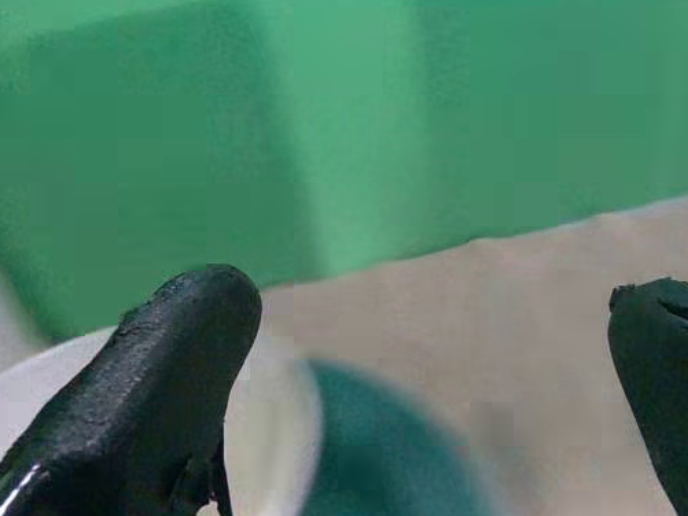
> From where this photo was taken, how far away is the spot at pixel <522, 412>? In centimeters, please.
26.6
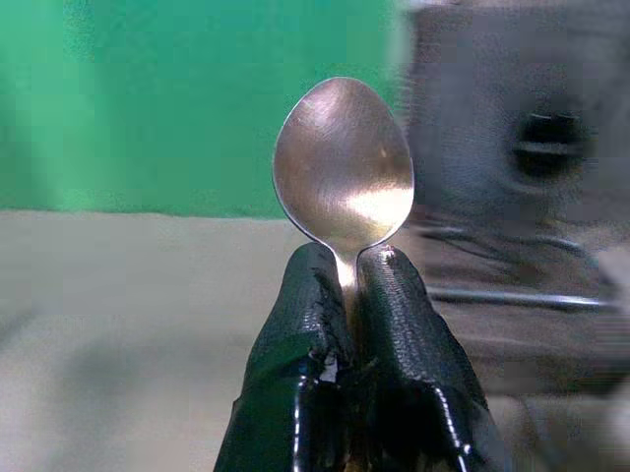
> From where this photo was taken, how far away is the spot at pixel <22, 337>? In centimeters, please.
28.7
